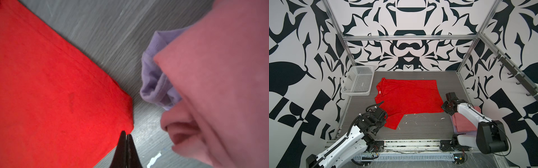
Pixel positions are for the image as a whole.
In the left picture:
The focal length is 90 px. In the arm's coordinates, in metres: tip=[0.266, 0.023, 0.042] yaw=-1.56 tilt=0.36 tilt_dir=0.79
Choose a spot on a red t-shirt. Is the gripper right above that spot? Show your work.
Red t-shirt: pixel (58, 87)
Going straight down, the gripper lands at: (134, 119)
Error right in the image ≈ -0.114 m
Error up in the image ≈ 0.036 m
Image right, in the arm's axes = (cos(yaw), sin(yaw)) = (cos(-1.56), sin(-1.56)) = (0.011, -1.000)
Image up, in the arm's axes = (-sin(yaw), cos(yaw)) = (1.000, 0.011)
Move = error right × image right + error up × image up = -0.114 × (0.011, -1.000) + 0.036 × (1.000, 0.011) = (0.035, 0.114) m
Target = tip + move = (0.266, 0.023) + (0.035, 0.114) = (0.301, 0.137) m
Length of the move = √(0.035² + 0.114²) = 0.119 m
Lined up (within 0.02 m)? 0.119 ≥ 0.02, so no
